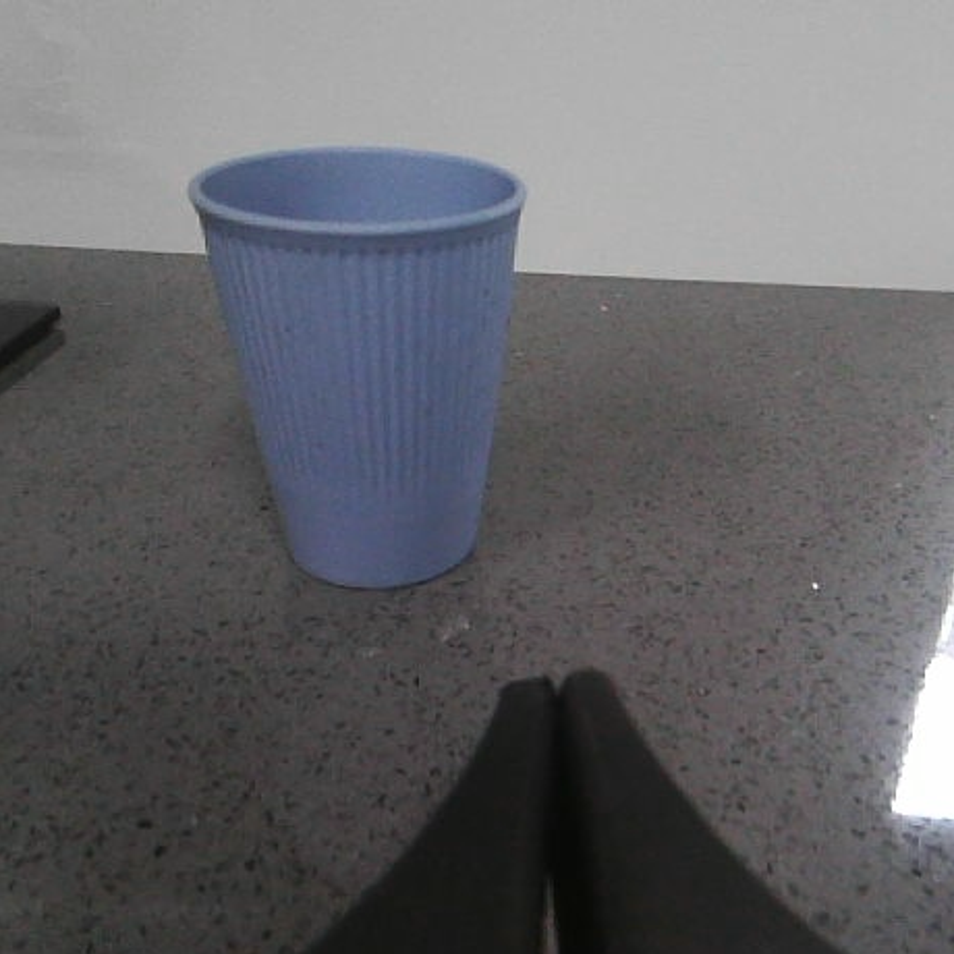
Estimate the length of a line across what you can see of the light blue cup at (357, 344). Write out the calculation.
Actual size: about 12.7 cm
Endpoints: (357, 148), (357, 587)
Apparent size = 587 - 148 = 439 px
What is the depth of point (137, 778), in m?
0.223
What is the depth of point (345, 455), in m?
0.261
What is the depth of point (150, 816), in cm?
21.5
